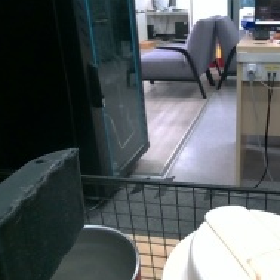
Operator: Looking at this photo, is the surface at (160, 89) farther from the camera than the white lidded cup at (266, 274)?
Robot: Yep.
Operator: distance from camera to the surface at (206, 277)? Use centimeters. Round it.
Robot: 12 centimeters.
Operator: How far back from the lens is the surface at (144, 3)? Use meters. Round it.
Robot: 4.51 meters.
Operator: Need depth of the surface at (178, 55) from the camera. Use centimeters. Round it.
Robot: 307 centimeters.
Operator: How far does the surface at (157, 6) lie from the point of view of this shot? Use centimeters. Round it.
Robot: 447 centimeters.
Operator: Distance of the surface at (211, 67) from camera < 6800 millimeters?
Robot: Yep.
